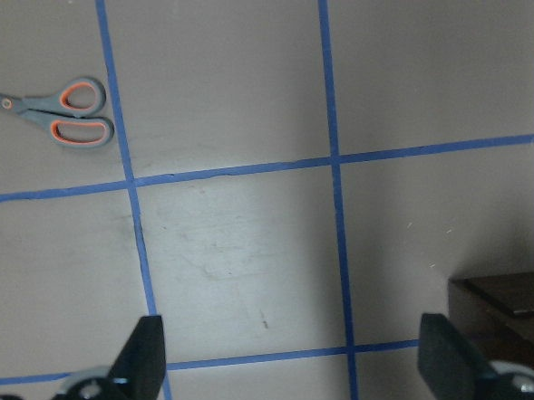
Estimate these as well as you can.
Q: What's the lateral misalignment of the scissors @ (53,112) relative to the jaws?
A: 25.3 cm left.
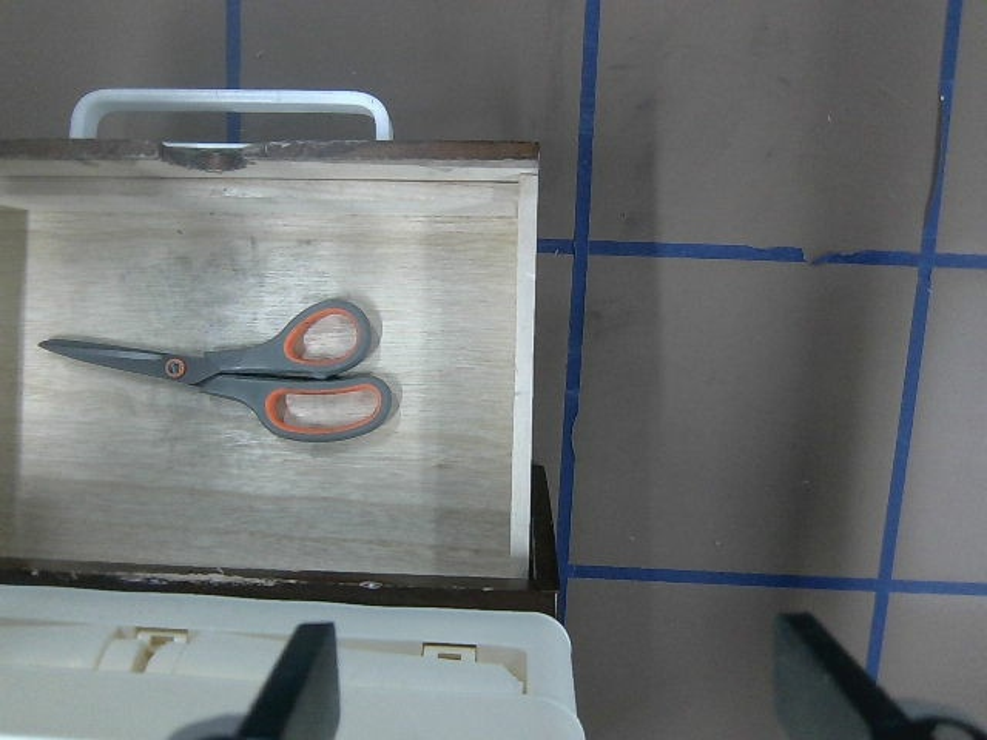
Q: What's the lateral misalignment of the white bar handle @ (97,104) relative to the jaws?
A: 21.6 cm left.
